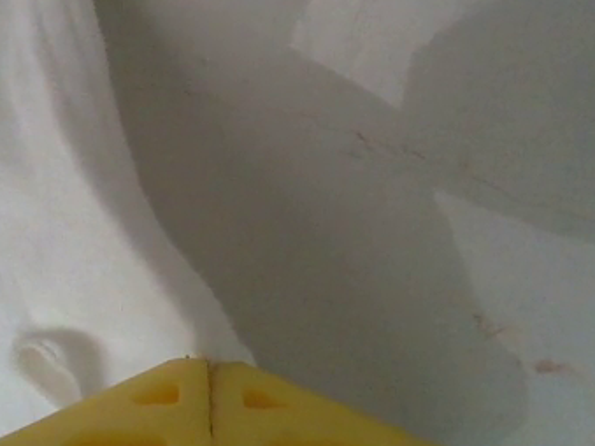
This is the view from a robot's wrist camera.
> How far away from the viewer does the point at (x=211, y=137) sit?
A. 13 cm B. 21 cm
A. 13 cm
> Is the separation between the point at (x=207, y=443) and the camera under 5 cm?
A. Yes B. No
B. No
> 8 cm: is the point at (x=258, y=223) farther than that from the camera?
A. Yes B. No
A. Yes
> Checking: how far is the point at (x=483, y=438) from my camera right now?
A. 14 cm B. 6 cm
A. 14 cm
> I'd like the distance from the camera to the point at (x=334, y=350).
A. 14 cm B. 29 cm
A. 14 cm
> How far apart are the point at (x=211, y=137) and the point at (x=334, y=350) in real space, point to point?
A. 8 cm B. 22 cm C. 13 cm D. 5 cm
D. 5 cm
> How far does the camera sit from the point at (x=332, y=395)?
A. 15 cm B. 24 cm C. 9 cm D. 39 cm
A. 15 cm
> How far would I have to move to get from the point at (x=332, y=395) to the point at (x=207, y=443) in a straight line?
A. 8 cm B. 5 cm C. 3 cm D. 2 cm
A. 8 cm
